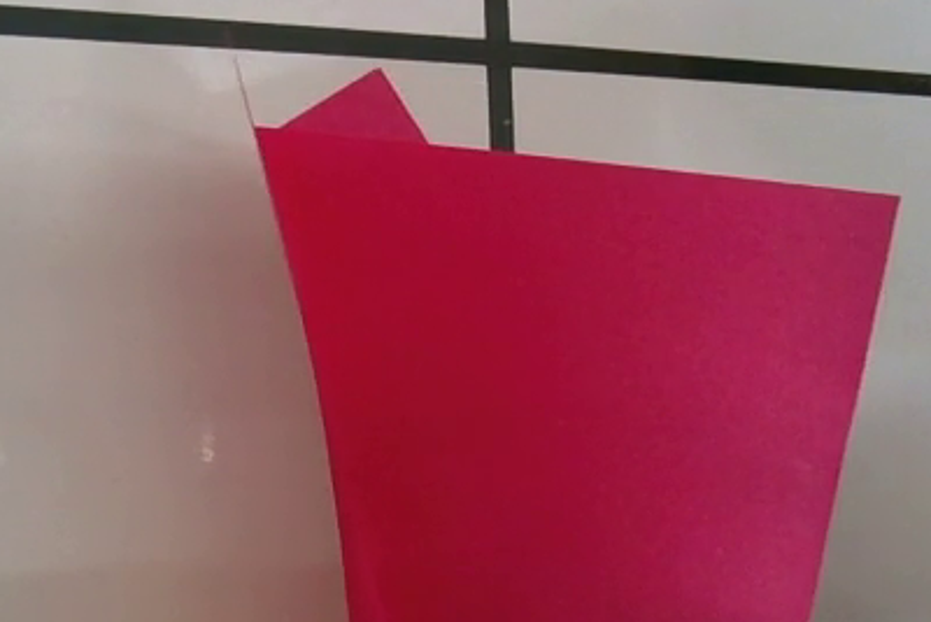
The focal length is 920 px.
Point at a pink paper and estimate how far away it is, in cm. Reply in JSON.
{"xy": [590, 366], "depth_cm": 12.4}
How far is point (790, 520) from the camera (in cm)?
12.9
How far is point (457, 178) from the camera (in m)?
0.121
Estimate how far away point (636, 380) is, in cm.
12.5
